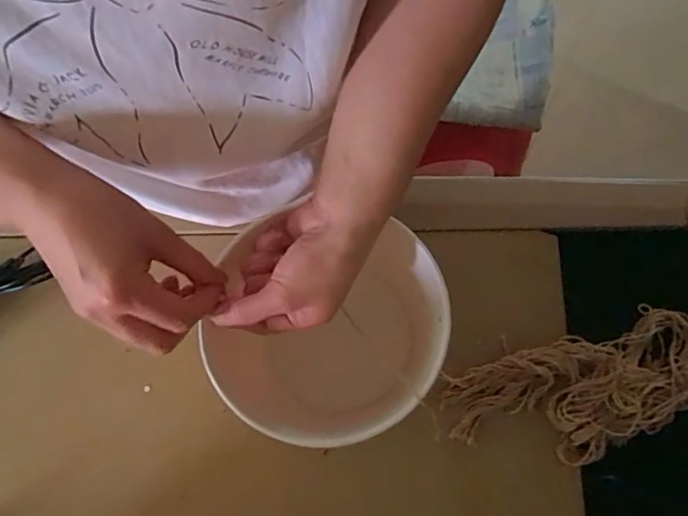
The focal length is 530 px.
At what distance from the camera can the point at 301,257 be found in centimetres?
32.0

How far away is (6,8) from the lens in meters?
0.23

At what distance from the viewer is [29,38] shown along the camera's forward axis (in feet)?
0.81

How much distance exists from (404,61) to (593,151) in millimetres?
1540

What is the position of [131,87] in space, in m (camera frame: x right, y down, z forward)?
(-0.113, -0.091, 0.289)

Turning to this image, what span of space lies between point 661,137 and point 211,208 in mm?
1461

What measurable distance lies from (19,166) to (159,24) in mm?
118

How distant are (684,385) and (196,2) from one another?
460mm

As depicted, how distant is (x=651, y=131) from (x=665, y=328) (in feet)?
4.17

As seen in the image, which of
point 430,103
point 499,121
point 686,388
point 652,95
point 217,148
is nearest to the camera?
point 430,103

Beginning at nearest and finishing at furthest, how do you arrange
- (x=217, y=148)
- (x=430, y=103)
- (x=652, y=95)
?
(x=430, y=103)
(x=217, y=148)
(x=652, y=95)

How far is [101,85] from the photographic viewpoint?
0.939 feet

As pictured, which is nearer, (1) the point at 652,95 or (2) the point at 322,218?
(2) the point at 322,218

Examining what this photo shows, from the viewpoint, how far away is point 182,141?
13.66 inches

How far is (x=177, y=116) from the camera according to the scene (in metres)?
0.33

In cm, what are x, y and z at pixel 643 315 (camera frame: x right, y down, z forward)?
(27.2, 5.3, 46.5)

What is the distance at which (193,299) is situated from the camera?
329mm

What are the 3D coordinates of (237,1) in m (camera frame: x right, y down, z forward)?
(-0.048, -0.116, 0.243)

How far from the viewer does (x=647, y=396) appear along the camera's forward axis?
1.439ft

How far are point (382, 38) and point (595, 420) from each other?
329 millimetres

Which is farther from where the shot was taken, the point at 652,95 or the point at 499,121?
the point at 652,95

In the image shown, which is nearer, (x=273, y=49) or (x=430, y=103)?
(x=273, y=49)

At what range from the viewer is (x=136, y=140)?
33.7 cm
